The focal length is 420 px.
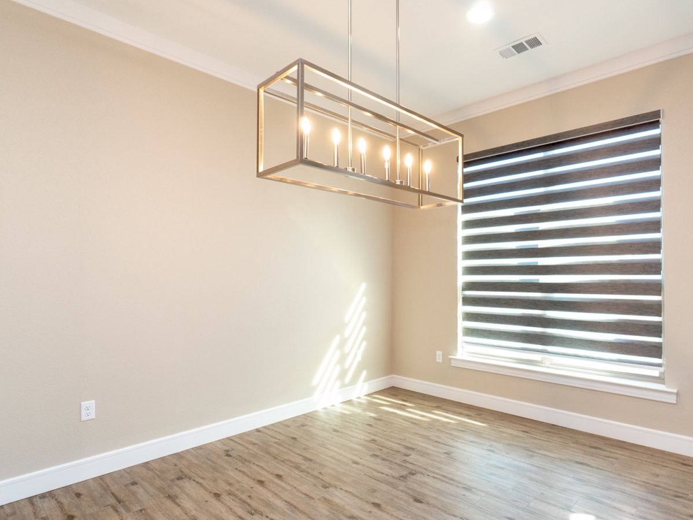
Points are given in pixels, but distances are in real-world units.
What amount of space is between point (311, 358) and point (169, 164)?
205 centimetres

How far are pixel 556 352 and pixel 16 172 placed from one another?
3977 mm

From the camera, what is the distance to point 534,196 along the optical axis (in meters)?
3.63

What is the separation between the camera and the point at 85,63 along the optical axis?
2862 millimetres

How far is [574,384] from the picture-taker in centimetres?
326

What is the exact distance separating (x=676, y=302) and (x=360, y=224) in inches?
114

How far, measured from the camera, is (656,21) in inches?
103

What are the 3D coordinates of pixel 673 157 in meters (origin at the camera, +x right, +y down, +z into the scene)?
(2.38, -0.75, 2.84)

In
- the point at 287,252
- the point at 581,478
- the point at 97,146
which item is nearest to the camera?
the point at 581,478

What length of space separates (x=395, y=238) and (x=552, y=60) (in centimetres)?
237

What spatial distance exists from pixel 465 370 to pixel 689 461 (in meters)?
1.89

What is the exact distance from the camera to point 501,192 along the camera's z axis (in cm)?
390

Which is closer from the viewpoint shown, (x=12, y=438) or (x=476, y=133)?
(x=12, y=438)

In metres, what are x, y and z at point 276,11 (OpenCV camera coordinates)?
(-0.43, -1.58, 2.79)

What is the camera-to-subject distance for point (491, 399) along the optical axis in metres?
3.83

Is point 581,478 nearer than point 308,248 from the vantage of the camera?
Yes

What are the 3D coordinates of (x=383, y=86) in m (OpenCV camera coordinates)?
(0.34, -1.54, 3.77)

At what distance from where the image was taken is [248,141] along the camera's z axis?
143 inches

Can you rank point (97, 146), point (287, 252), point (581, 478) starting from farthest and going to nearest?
point (287, 252) > point (97, 146) > point (581, 478)

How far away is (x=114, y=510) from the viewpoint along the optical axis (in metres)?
2.37

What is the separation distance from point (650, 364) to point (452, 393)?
72.2 inches

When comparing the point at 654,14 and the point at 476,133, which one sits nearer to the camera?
the point at 654,14

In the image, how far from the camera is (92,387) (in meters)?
2.81
